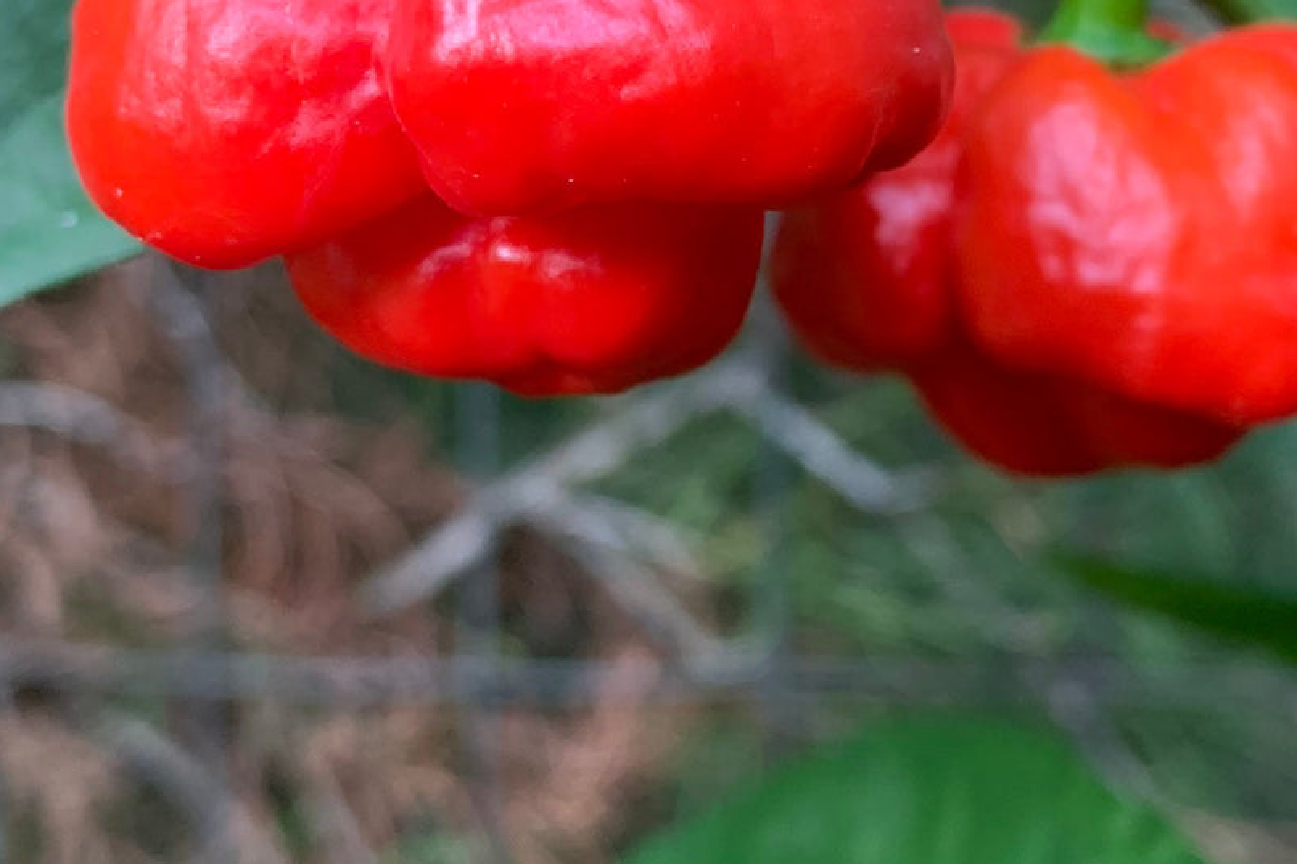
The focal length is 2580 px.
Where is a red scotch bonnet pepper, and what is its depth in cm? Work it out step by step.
Position in the image: (506, 63)
Endpoints: (66, 106), (938, 13)
Apparent size = sqrt((938 - 66)^2 + (106 - 13)^2) = 877 px
Actual size: about 4.2 cm
Depth = focal length * actual size / apparent size = 2580 * 4.2 / 877 = 12.4 cm
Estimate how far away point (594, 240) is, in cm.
13.0
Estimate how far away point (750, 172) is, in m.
0.121
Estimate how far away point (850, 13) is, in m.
0.122
